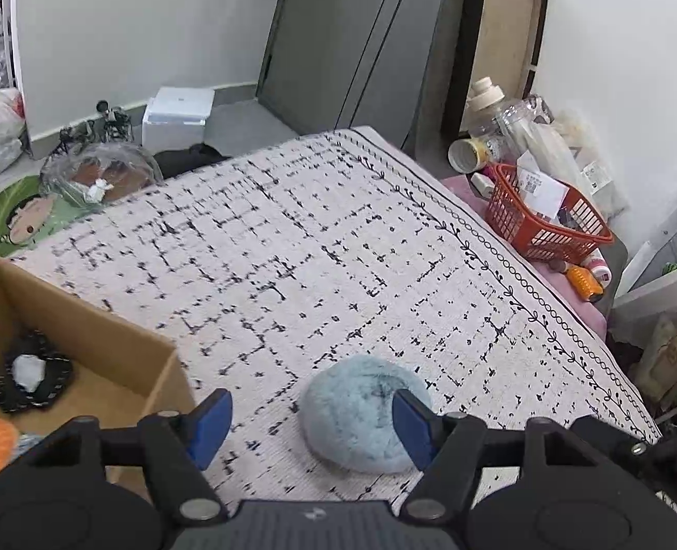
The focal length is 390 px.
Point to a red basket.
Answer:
(541,218)

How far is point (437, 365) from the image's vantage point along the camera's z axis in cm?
32.2

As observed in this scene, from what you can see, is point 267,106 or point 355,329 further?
point 267,106

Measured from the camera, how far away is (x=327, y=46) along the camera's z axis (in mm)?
1115

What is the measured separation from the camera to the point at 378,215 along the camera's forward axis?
0.411 metres

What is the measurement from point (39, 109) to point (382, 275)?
1.147 metres

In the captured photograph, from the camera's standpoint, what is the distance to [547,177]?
0.485 meters

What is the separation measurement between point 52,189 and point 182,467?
3.340ft

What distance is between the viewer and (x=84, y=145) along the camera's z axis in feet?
2.838

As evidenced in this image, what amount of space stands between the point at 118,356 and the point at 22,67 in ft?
3.562

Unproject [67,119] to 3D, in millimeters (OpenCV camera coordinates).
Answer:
(-833, -511, 916)

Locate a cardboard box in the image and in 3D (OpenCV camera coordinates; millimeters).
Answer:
[74, 321], at (-151, 24, 183)

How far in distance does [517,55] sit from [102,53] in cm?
110.2

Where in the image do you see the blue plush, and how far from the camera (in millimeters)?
(359, 425), 211 millimeters

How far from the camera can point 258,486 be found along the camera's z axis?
0.728 feet

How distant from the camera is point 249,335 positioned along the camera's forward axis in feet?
0.954

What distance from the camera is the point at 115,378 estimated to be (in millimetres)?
222

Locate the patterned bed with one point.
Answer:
[318, 270]

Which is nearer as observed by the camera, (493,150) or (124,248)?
(124,248)

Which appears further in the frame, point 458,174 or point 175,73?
point 175,73

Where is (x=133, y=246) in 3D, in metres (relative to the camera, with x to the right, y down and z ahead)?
(-0.178, -0.027, 0.302)
